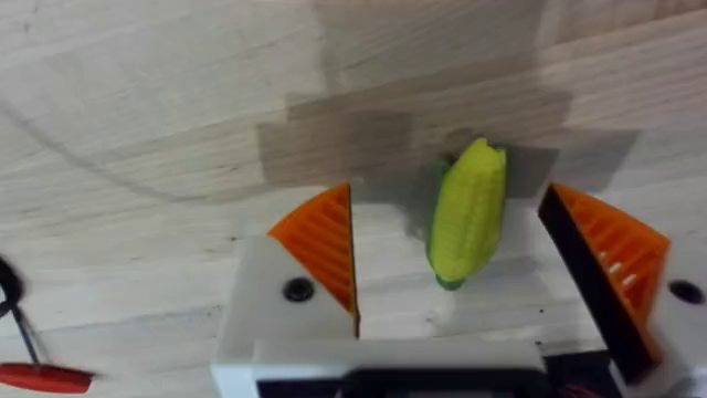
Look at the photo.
**Question:** distance from camera to pixel (57, 223) in inches?
**Answer:** The estimated depth of pixel (57, 223) from the camera is 8.9 in.

**Question:** How far apart are pixel (57, 223) and the vegetable near (467, 210) in real space, point to point in inches?
**Answer:** Taking depth into account, pixel (57, 223) and the vegetable near (467, 210) are 8.8 in apart.

**Question:** What is the true 3D distance from pixel (580, 188) to pixel (313, 142) in inches?
**Answer:** The distance separating pixel (580, 188) and pixel (313, 142) is roughly 5.5 in.

**Question:** Depth check: which is nearer the camera, pixel (73, 242) or pixel (520, 41)?
**Answer:** Comparing pixel (73, 242) and pixel (520, 41), the smaller distance from the camera belongs to pixel (520, 41).

**Question:** Need depth of pixel (529, 190) from the camera. (Unit: inches)
**Answer:** Measured from the camera, pixel (529, 190) is 8.3 in away.

**Question:** How far off is the vegetable near (467, 210) from whoever took this picture in inches?
**Answer:** The camera's distance to the vegetable near (467, 210) comes out to 7.3 in.

**Question:** Answer this for the image: pixel (352, 41) closer to the camera than pixel (313, 142)? Yes or no?
**Answer:** Yes.

